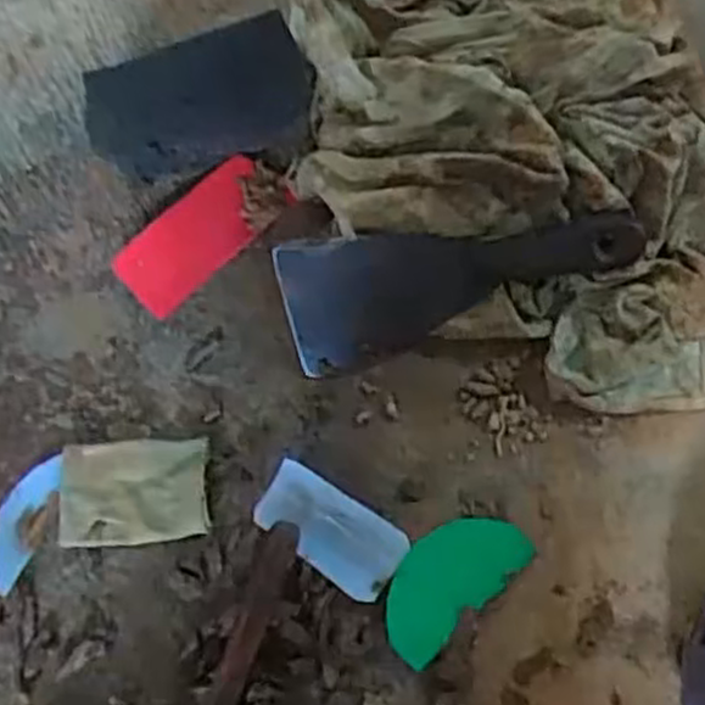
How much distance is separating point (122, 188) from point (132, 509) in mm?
190

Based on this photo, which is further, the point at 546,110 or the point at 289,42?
the point at 289,42

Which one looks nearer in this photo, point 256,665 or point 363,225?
point 256,665

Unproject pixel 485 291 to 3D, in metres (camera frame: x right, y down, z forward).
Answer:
(0.070, -0.032, 0.496)

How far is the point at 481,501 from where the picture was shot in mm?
480

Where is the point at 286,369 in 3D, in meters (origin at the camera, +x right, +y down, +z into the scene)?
(-0.035, 0.009, 0.511)

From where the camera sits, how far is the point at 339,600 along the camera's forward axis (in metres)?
0.46

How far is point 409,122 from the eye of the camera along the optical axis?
18.42 inches

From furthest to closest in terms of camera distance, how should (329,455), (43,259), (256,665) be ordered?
(43,259) → (329,455) → (256,665)

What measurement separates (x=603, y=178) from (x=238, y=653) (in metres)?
0.30

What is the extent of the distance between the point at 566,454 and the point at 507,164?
15.2 centimetres

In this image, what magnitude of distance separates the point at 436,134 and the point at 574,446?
175mm

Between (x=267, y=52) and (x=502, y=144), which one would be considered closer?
(x=502, y=144)

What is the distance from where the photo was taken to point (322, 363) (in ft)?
1.67

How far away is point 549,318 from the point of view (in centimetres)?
50.0

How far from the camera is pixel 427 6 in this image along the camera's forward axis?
1.794ft

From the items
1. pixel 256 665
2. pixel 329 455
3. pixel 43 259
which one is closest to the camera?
pixel 256 665

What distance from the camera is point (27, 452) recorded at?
503 mm

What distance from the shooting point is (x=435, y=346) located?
506mm

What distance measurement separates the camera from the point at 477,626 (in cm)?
45.9

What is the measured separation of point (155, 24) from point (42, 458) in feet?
0.96

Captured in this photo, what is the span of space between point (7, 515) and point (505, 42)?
361mm

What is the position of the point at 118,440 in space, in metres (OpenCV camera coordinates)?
(-0.123, 0.046, 0.500)
